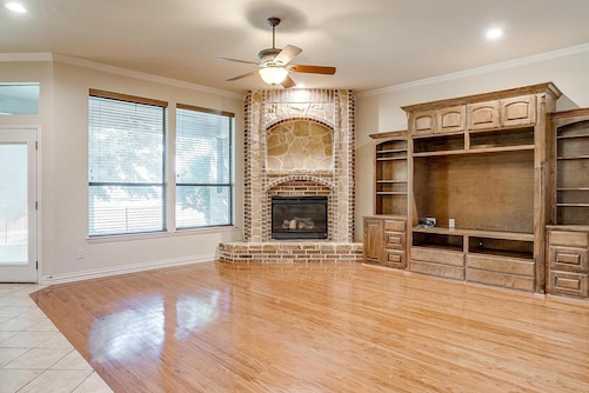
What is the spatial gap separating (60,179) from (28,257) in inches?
44.6

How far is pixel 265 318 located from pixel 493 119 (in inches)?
154

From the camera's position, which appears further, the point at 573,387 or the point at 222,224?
the point at 222,224

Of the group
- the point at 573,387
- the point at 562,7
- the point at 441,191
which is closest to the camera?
the point at 573,387

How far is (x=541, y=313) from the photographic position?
4.03m

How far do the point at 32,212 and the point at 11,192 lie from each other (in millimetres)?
417

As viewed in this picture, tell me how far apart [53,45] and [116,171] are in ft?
6.21

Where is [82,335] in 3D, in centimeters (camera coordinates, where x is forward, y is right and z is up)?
(327, -187, -123)

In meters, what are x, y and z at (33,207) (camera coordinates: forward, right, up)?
(5.02, -3.56, -0.15)

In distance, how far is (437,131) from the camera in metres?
5.62

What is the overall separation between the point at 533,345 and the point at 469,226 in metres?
2.83

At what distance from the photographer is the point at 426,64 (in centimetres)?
556

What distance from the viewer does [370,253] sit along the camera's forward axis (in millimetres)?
6407

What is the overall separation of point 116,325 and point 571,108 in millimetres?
5906

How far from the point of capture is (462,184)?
5931 millimetres

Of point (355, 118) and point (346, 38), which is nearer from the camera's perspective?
point (346, 38)

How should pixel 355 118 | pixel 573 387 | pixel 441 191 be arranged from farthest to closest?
1. pixel 355 118
2. pixel 441 191
3. pixel 573 387

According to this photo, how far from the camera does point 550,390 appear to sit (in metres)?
2.48

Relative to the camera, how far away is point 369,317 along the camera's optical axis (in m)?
3.82

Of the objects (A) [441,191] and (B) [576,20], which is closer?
(B) [576,20]

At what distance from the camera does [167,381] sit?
8.18ft

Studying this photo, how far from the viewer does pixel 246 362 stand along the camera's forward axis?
2.78 m

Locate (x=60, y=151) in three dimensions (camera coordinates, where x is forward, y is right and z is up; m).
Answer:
(5.13, -3.25, 0.63)
